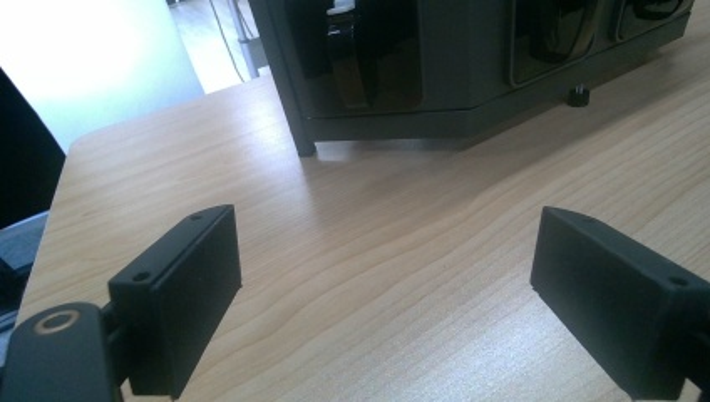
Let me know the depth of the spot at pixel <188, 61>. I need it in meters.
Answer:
About 1.674 m from the camera.
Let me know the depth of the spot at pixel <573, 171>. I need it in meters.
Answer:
About 0.206 m from the camera.
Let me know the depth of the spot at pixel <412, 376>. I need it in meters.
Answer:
About 0.128 m from the camera.
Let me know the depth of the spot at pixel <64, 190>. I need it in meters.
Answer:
About 0.308 m from the camera.
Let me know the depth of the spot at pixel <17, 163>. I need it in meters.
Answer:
About 1.096 m from the camera.
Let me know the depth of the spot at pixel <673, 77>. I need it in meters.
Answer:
About 0.279 m from the camera.
